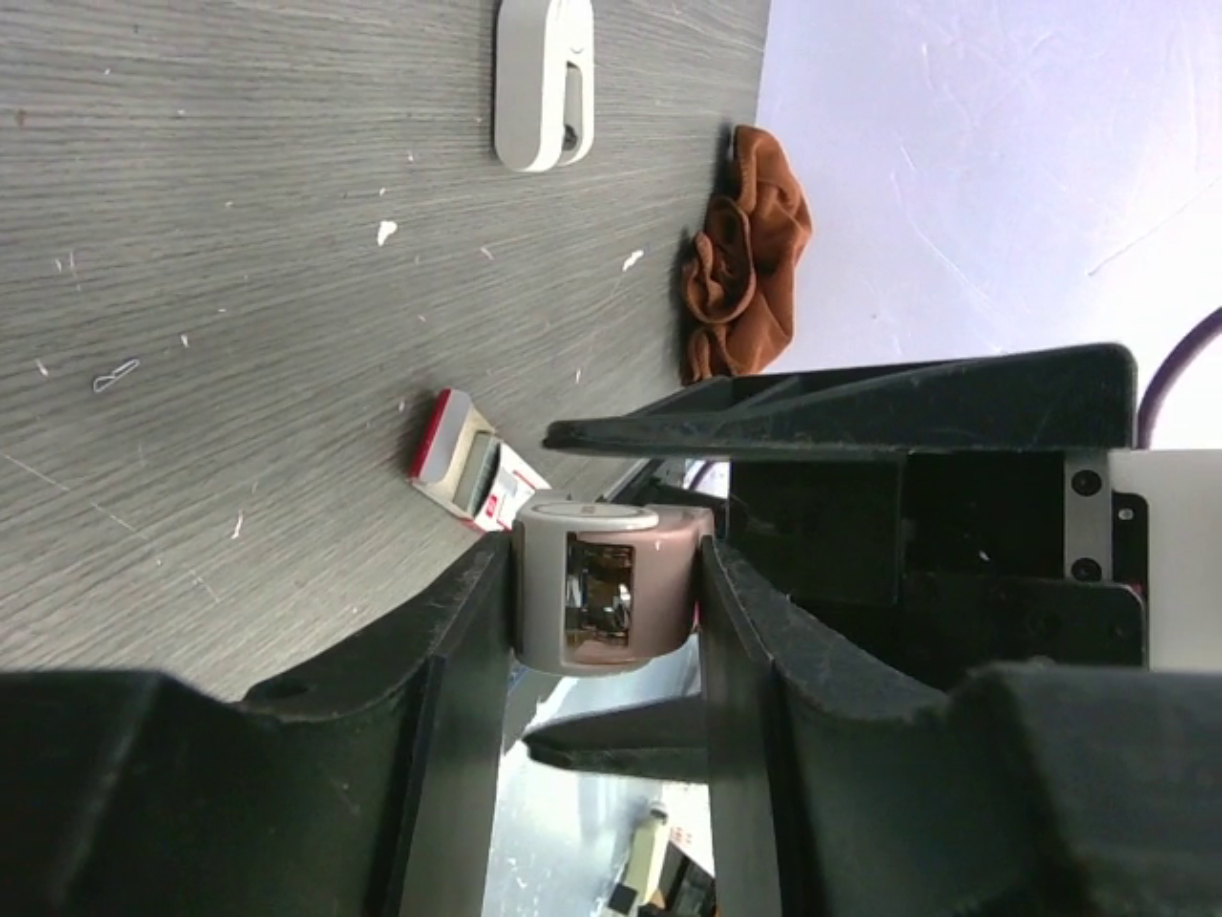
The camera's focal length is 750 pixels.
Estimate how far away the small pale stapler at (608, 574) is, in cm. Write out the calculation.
Physical size: about 2.9 cm
Endpoints: (598, 674), (615, 505)
Size in pixels = sqrt((615 - 598)^2 + (674 - 505)^2) = 170 px
Depth = focal length * physical size / size in pixels = 750 * 2.9 / 170 = 12.8 cm
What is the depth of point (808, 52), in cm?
65.7
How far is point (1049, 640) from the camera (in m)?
0.16
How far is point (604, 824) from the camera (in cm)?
69.1
